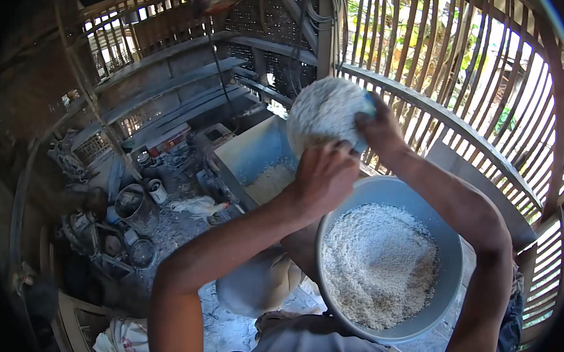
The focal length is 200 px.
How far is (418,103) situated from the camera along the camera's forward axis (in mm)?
692

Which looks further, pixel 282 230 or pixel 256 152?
pixel 256 152

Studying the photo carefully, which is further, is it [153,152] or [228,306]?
[153,152]

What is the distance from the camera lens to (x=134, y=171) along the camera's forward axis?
133.2cm

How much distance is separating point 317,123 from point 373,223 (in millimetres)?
399

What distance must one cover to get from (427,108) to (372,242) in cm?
63.8

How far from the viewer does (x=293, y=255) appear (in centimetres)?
52.2

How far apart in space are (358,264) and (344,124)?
38.3cm

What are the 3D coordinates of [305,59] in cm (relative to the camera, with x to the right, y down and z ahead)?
(13.5, -67.1, 100.4)

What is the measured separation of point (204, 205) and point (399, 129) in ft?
4.168

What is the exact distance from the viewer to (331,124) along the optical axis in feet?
1.024

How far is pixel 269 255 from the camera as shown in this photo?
0.744 meters

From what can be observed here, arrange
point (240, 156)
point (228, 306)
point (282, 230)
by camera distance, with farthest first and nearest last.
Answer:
1. point (228, 306)
2. point (240, 156)
3. point (282, 230)

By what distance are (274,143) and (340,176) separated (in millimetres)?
381

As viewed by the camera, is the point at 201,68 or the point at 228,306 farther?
the point at 201,68

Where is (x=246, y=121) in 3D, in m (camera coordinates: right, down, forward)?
(-0.263, -0.399, 1.415)

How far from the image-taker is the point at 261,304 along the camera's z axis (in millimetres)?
801

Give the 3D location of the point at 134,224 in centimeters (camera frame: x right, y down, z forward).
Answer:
(-116.2, 40.4, 122.7)

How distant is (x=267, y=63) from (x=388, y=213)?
1348 millimetres

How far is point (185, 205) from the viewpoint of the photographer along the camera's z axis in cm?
130.6

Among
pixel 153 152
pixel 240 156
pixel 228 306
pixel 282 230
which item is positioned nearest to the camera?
pixel 282 230

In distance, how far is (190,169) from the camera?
1.864 metres

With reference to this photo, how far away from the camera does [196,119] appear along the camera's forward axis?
7.550ft
